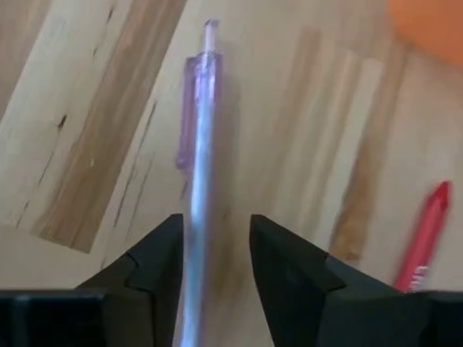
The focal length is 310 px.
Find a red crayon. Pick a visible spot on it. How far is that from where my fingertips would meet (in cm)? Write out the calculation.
Where the fingertips would meet: pixel (222, 230), depth ≈ 11.0 cm
Red crayon: pixel (413, 273), depth ≈ 12.9 cm
Ahead = object depth − fingertip depth = 12.9 − 11.0 = 1.9 cm
Right of the fingertips ≈ 8.2 cm
Down from the fingertips ≈ 2.2 cm
Straight-line distance = √(ahead² + right² + down²) = √(1.9² + 8.2² + 2.2²) = 8.7 cm
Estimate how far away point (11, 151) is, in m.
0.107
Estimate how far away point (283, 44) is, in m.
0.123
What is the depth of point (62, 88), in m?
0.109
